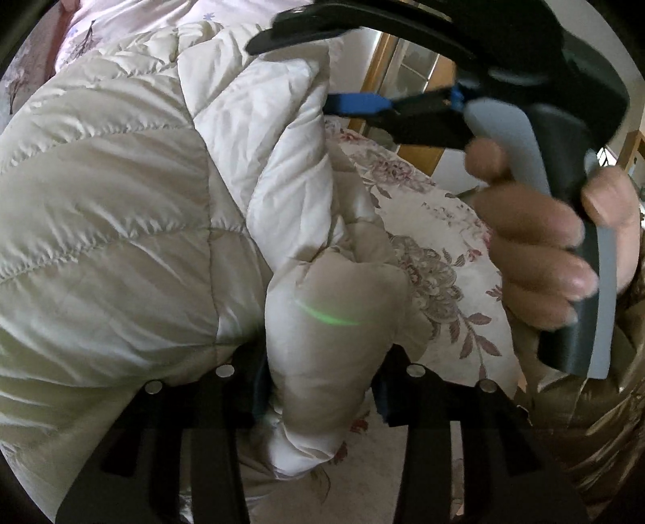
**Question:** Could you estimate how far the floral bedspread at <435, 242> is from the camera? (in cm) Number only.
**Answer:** 29.8

